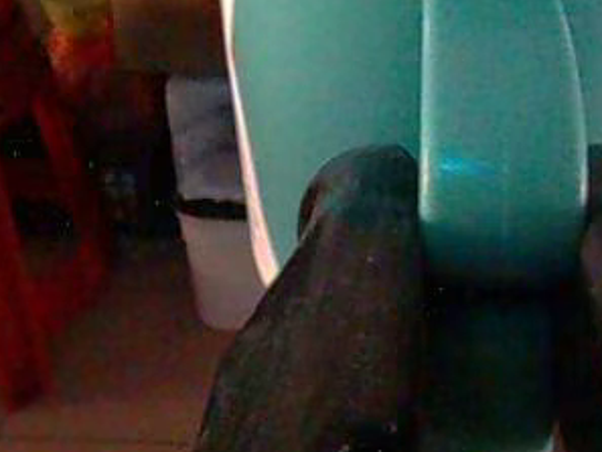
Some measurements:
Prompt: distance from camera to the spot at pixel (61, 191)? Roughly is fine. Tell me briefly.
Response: Around 49 inches.

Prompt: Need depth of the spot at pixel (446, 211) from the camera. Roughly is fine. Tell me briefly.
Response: That's 3 inches.

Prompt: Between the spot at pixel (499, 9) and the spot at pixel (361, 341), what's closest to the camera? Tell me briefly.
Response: The spot at pixel (361, 341) sits closer.

